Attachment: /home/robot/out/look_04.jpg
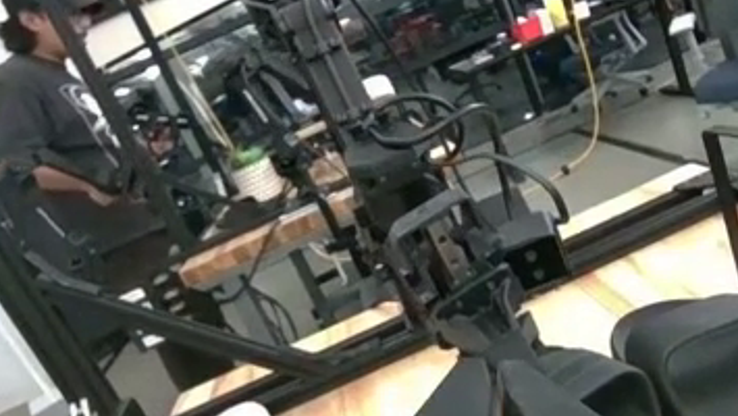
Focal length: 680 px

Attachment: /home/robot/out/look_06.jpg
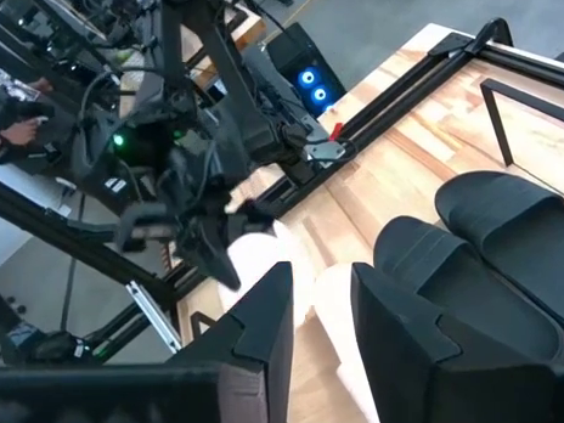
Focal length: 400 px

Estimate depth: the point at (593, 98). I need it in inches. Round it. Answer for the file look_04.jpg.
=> Roughly 179 inches.
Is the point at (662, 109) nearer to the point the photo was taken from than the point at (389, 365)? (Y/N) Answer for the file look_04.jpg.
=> N
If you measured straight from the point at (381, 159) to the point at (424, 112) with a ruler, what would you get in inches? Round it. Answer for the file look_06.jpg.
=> ~5 inches
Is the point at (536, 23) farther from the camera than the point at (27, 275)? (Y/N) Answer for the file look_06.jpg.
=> N
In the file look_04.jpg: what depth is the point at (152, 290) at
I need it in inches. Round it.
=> Close to 72 inches.
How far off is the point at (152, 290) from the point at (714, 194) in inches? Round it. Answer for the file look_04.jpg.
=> The distance is about 58 inches.
